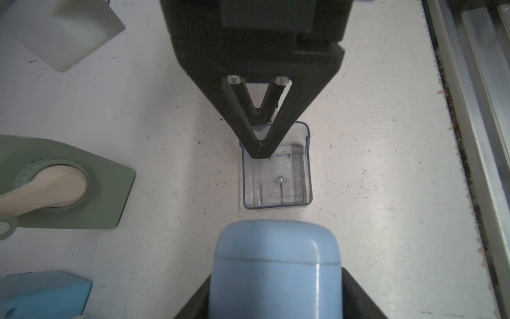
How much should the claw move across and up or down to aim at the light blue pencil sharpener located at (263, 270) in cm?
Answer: 0.3 cm left, 2.6 cm up
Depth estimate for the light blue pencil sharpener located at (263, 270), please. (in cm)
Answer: 6.8 cm
